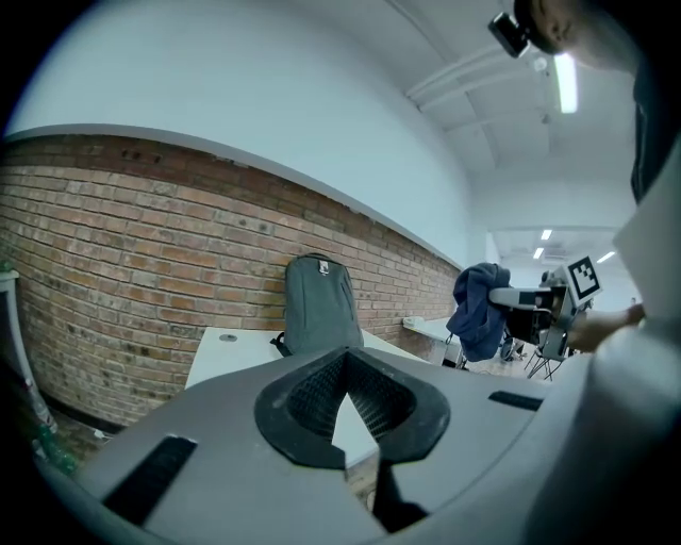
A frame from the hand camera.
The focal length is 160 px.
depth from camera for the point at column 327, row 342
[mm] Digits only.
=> 485
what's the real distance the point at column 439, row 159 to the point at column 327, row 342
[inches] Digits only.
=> 75.2
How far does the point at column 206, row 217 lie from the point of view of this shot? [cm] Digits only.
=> 49.3
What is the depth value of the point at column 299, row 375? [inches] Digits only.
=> 2.7
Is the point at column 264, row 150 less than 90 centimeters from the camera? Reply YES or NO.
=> YES.
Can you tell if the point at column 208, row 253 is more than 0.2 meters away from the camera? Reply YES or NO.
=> YES.
